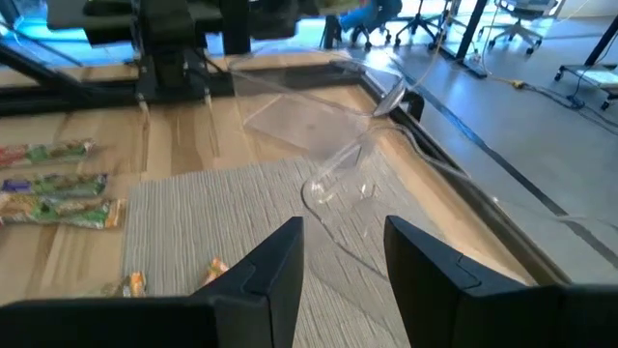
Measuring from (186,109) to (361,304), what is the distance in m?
0.43

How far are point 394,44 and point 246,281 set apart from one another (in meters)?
3.82

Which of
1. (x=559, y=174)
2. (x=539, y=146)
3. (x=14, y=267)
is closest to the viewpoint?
(x=14, y=267)

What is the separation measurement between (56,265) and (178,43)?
353mm

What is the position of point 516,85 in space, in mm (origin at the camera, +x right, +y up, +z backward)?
(1889, 846, -2908)

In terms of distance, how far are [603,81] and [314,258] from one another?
360.8cm

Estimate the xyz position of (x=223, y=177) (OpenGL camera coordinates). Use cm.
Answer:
(-12.5, -0.2, -43.0)

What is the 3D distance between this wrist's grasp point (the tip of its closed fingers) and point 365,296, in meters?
0.24

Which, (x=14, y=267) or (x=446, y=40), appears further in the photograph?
(x=446, y=40)

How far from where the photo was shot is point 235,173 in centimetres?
43.8

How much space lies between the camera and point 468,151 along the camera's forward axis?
2146 mm

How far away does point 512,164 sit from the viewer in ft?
6.74

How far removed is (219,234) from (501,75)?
3.45m

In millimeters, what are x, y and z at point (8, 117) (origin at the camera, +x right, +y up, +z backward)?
(-486, 92, -491)

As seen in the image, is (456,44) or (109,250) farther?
(456,44)

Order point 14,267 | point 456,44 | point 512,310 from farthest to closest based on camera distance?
point 456,44 → point 14,267 → point 512,310

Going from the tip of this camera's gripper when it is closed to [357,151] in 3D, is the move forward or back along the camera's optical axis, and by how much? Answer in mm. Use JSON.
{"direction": "forward", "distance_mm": 236}

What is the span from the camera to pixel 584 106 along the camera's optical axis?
2685 mm

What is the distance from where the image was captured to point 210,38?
83.1cm

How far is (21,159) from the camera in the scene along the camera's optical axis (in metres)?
0.42

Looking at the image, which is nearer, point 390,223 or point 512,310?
point 512,310

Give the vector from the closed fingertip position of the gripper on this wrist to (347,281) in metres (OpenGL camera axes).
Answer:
(0.024, -0.093, -0.220)

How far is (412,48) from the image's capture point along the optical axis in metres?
3.42

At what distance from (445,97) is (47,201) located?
2827 millimetres

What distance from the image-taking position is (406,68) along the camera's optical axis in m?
3.06

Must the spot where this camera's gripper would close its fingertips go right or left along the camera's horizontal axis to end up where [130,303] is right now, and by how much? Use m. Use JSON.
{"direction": "left", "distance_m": 0.032}

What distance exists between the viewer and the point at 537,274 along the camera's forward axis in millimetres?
348
